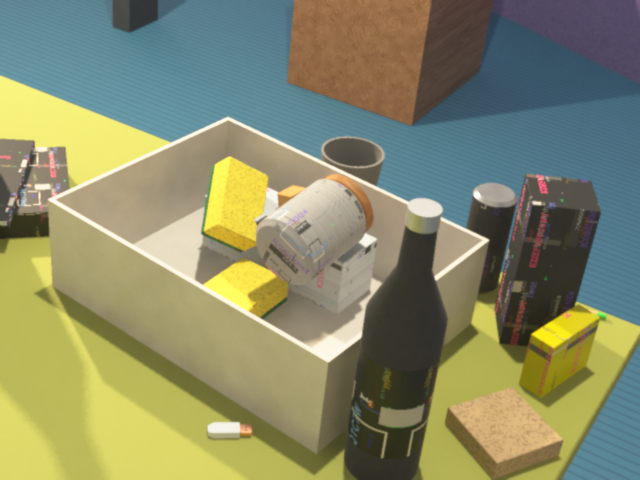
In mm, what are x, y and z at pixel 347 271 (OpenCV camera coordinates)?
(32, 37, 1259)

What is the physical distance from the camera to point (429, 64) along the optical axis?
140.13 inches

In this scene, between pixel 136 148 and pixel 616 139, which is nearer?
pixel 136 148

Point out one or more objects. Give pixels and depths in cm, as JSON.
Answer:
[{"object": "box", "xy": [545, 255], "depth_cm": 120.1}]

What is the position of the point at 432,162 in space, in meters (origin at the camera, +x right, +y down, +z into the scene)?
(0.355, -0.245, 3.427)

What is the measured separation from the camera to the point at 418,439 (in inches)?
41.10

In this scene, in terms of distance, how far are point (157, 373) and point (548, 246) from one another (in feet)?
1.472

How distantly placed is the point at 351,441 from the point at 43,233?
527 mm

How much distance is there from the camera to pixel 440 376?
47.75 inches

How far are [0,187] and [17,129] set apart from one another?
24.3 centimetres

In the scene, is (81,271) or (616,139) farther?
(616,139)

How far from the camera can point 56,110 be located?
164.8 centimetres

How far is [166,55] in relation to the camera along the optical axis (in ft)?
12.809

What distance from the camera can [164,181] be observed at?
136.5 cm

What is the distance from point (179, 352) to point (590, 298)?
1920 millimetres

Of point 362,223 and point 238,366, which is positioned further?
point 362,223

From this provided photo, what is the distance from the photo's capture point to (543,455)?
1.110 m

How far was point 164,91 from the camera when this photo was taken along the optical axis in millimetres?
3664
